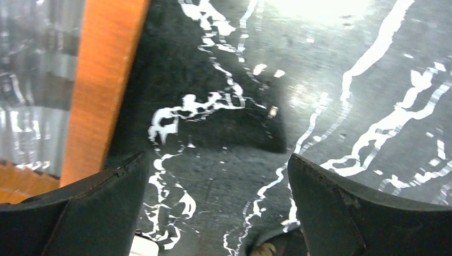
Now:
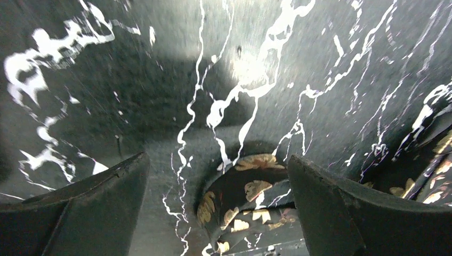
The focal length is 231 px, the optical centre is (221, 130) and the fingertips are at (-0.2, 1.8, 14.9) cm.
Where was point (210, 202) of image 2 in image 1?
[269, 253]
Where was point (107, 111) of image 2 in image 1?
[212, 159]
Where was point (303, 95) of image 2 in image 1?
[388, 183]
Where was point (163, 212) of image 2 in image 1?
[220, 244]
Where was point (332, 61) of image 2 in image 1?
[428, 158]
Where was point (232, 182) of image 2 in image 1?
[294, 241]
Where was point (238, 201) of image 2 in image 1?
out of view
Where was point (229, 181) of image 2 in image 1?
[294, 242]
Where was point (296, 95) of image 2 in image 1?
[380, 180]
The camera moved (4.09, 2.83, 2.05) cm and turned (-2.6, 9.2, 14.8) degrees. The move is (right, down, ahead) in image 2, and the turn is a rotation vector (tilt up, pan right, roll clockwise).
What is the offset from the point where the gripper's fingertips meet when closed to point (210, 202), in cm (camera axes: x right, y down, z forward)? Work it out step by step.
In image 1: (269, 253)
Lens distortion: small
Without the rotation = (269, 253) rotated by (2.6, -9.2, -14.8) degrees = (258, 226)
Parallax in x = 258 - 210 = 48 px
Pixels from centre = 258 - 221 = 37 px
Depth = (focal length * move right - pixels from centre * move ahead) / parallax = (231 * 4.09 - 37 * 2.05) / 48 = (944.79 - 75.85) / 48 = 868.94 / 48 = 18.1 cm
Right of the camera = (x - centre x) * depth / focal length = (210 - 221) * 18.1 / 231 = -0.9 cm
Down from the camera = (y - centre y) * depth / focal length = (202 - 130) * 18.1 / 231 = 5.6 cm
Offset = (right, down, depth) - fingertips = (-0.9, 5.6, 18.1) - (-0.2, 1.8, 14.9) = (-0.7, 3.8, 3.2) cm
Would closing now pinch that exact spot? no
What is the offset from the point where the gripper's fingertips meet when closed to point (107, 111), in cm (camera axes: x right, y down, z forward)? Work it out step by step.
In image 1: (212, 159)
Lens distortion: small
Without the rotation = (212, 159) rotated by (2.6, -9.2, -14.8) degrees = (181, 155)
Parallax in x = 181 - 107 = 74 px
Pixels from centre = 181 - 221 = -40 px
Depth = (focal length * move right - pixels from centre * move ahead) / parallax = (231 * 4.09 - (-40) * 2.05) / 74 = (944.79 - (-82)) / 74 = 1026.79 / 74 = 13.9 cm
Right of the camera = (x - centre x) * depth / focal length = (107 - 221) * 13.9 / 231 = -6.9 cm
Down from the camera = (y - centre y) * depth / focal length = (111 - 130) * 13.9 / 231 = -1.1 cm
Offset = (right, down, depth) - fingertips = (-6.9, -1.1, 13.9) - (-0.2, 1.8, 14.9) = (-6.7, -2.9, -1.0) cm
Would closing now pinch that exact spot? no
